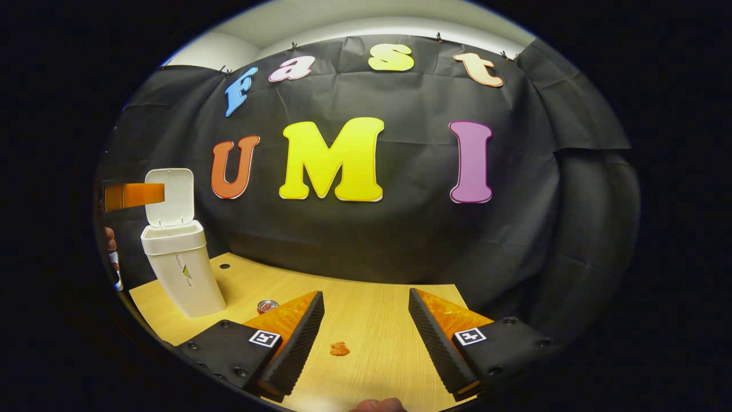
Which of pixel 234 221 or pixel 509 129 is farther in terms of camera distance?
pixel 234 221

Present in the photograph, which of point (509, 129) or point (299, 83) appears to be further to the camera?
point (299, 83)

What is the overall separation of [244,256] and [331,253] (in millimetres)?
437

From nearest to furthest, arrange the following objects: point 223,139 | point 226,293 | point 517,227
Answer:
point 226,293, point 517,227, point 223,139

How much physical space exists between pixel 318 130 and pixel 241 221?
1.588 ft

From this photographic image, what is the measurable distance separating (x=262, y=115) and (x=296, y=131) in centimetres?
21.5

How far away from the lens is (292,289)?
535 mm

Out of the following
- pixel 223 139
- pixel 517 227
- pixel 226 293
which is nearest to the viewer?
pixel 226 293

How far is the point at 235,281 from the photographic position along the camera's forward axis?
0.494 meters

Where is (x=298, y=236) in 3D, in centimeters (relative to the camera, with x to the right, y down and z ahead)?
(-22.9, 9.9, 59.0)

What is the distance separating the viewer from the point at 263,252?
0.639m

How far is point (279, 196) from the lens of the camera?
56.7 cm

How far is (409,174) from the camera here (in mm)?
510

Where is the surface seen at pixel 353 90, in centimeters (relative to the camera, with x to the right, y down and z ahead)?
(-4.3, -48.2, 51.3)

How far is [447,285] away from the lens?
0.595 meters

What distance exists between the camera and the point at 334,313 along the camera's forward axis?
1.462 ft

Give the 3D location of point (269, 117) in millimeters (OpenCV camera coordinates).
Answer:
(-369, -406, 546)

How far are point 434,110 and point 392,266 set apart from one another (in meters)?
0.613

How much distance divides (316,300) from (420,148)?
1.683 ft

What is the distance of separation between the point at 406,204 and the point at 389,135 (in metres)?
0.240

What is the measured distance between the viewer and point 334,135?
524mm

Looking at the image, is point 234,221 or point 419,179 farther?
point 234,221

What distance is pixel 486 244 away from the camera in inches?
20.56
